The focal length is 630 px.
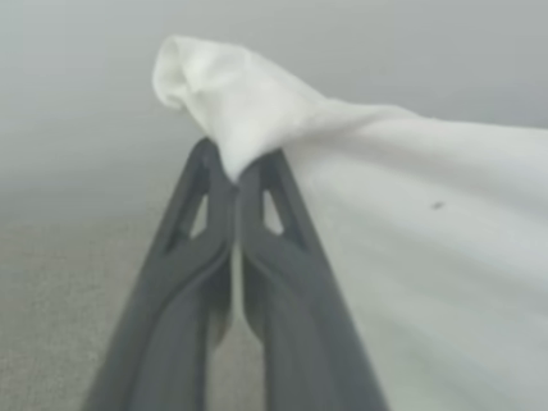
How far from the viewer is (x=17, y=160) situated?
561 millimetres

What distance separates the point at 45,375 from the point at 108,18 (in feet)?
0.889

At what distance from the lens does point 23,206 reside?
596mm

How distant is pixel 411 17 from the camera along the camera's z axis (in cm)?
52.6

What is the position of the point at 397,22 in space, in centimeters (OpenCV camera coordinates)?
(10.7, -15.7, 52.7)

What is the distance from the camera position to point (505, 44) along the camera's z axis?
562 mm

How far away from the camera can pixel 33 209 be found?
59.8 cm

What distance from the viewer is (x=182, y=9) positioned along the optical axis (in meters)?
0.486

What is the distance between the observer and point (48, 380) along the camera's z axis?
0.351m

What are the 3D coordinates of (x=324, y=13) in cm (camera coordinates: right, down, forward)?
(4.2, -16.0, 51.0)

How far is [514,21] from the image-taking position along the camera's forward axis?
21.56 inches

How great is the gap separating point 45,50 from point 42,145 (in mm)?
96

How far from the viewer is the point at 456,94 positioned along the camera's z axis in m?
0.592

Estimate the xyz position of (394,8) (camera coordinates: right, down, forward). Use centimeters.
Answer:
(10.3, -16.7, 51.8)
